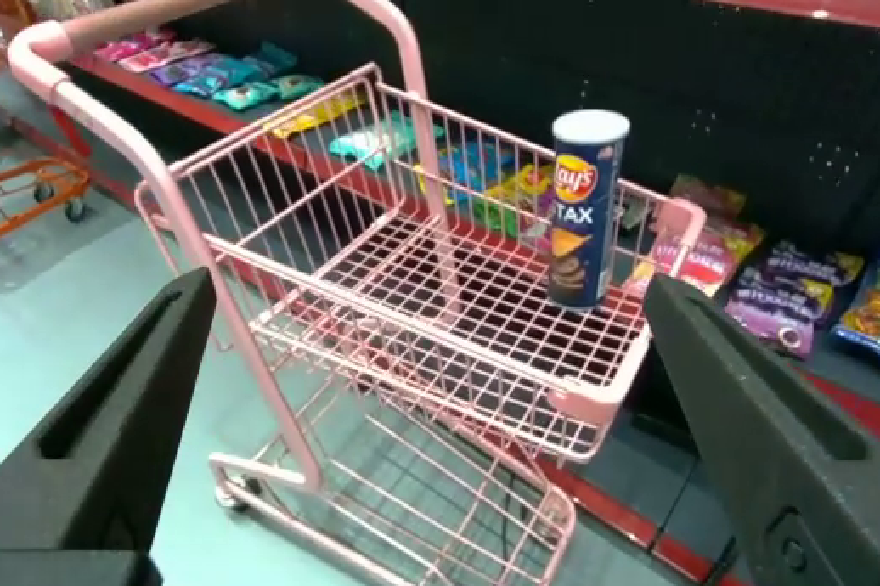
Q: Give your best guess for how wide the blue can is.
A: 5.8 cm.
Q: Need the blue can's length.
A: 21.2 cm.
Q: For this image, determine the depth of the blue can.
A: 54.0 cm.
